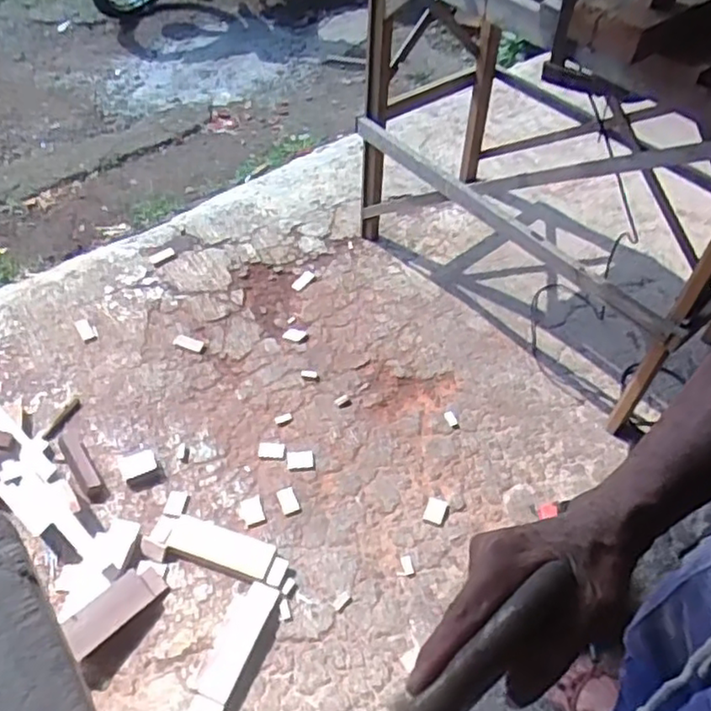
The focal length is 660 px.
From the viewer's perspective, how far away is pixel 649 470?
0.41 m

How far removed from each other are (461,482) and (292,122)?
1581mm

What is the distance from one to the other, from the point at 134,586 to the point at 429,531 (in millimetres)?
587

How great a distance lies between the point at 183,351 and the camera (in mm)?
1626

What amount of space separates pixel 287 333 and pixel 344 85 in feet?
4.56

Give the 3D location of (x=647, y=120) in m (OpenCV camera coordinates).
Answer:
(0.695, -0.559, 1.574)

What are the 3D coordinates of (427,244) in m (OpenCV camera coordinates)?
(0.206, -0.321, 1.907)

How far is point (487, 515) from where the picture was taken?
4.604 feet

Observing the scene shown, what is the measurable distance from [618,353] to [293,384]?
2.675 ft

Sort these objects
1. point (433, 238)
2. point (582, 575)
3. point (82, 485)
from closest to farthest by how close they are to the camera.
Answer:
point (582, 575) → point (82, 485) → point (433, 238)

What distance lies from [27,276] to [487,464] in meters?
1.35

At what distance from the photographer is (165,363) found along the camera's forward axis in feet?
5.25

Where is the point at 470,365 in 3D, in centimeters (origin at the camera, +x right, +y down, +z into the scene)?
(28.5, 2.5, 163.6)

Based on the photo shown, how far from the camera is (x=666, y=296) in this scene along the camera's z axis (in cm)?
181.4

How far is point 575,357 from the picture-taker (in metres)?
1.66

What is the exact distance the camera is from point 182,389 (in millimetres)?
1566

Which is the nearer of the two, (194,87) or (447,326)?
(447,326)

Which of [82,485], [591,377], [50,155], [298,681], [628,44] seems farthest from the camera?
[50,155]

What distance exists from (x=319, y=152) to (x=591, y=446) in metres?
1.31

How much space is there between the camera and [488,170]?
6.510 ft

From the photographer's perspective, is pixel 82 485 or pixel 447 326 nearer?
pixel 82 485

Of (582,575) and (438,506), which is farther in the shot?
(438,506)

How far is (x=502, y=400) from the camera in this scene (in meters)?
1.57
